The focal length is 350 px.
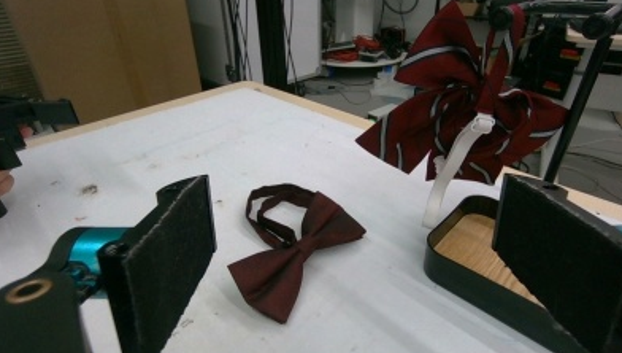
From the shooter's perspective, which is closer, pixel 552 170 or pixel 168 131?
pixel 552 170

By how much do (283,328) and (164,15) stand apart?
6.256 ft

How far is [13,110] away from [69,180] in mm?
112

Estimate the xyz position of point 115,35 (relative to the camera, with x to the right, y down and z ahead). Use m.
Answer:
(-0.933, -0.669, 1.654)

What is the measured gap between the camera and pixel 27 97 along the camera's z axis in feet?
1.115

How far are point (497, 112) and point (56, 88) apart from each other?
194.0 centimetres

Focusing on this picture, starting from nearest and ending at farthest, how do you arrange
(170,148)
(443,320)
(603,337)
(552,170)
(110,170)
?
1. (603,337)
2. (443,320)
3. (552,170)
4. (110,170)
5. (170,148)

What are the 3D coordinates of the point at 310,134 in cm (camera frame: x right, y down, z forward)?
(-0.1, -6.1, 50.3)

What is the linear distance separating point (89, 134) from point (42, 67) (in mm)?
1413

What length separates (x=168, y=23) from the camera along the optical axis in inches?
70.00

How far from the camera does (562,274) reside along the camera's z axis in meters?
0.072

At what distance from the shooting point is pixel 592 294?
0.064 metres

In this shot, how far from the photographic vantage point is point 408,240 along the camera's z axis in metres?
0.309

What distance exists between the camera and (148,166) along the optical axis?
1.434 ft

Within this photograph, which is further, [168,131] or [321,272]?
[168,131]

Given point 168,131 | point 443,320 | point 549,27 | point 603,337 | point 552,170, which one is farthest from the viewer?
point 549,27

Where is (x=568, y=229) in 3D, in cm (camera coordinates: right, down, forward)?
(5.4, 1.1, 7.0)

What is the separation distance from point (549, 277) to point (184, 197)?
85 mm

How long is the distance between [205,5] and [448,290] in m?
2.321

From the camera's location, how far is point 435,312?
0.245 metres

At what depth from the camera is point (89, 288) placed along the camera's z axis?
0.063 metres

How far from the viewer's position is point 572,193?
0.382m

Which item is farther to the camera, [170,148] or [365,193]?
[170,148]
